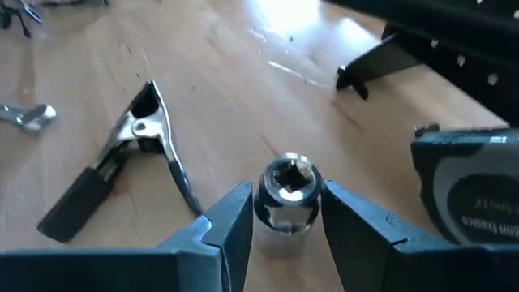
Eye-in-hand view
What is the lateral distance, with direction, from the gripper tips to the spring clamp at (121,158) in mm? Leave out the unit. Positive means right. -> -96
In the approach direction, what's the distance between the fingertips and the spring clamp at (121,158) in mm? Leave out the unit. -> 46
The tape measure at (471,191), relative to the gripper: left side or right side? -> right
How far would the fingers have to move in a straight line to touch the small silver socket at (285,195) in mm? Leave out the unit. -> 17
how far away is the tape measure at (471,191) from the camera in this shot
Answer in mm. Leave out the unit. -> 99
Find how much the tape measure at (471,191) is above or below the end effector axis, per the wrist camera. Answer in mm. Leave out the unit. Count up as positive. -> 5
